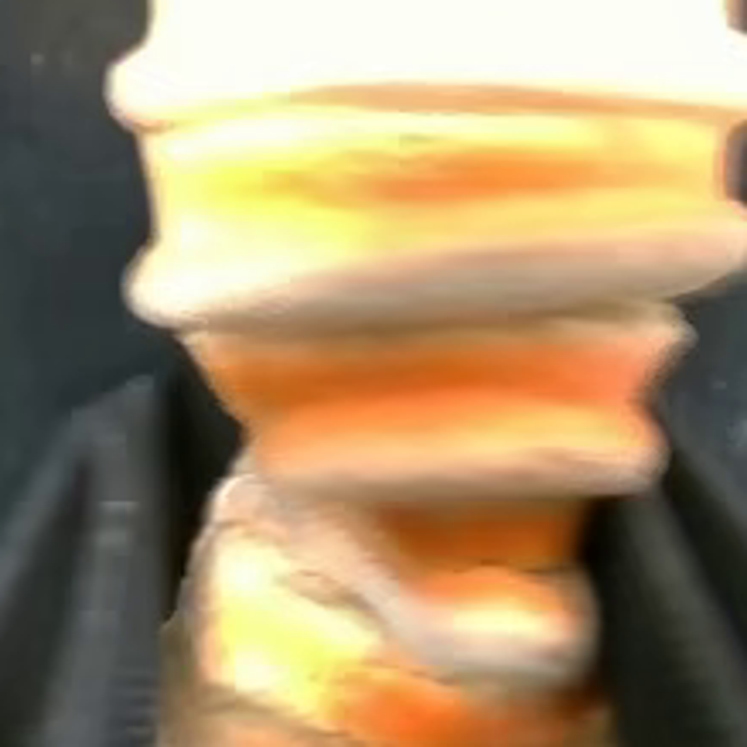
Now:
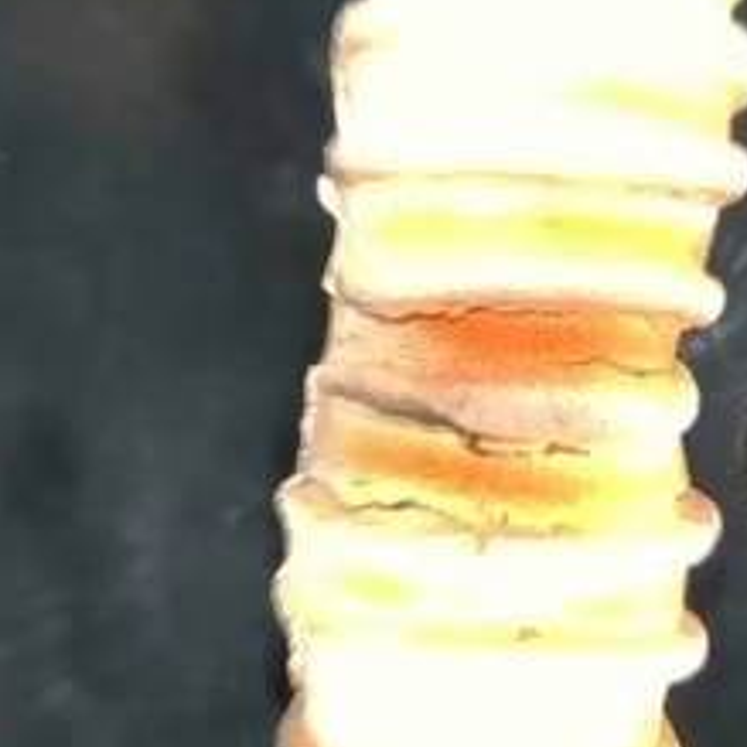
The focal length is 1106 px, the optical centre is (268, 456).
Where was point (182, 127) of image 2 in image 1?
[101, 173]
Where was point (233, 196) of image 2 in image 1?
hidden
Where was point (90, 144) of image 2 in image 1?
out of view
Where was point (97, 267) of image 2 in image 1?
out of view
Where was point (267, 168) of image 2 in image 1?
hidden
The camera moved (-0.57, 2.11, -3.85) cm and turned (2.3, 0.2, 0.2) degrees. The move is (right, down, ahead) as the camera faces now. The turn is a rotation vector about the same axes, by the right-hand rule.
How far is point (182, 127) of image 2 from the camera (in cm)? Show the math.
Same point in image 1: (101, 173)
Lens distortion: small
Corrected for the turn = (101, 173) rotated by (-2.3, -0.2, -0.2) degrees = (98, 220)
Parallax in y = 220 − 127 = 93 px
Pixels from centre = 220 − 456 = -236 px
Depth = (focal length × move down − pixels from centre × move ahead) / parallax = (1106 × 2.11 − (-236) × (-3.85)) / 93 = (2333.66 − 908.6) / 93 = 1425.06 / 93 = 15.3 cm
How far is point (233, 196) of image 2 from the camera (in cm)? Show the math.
Same point in image 1: hidden, so can't triangulate
Depth by eye ≈ 15.8 cm
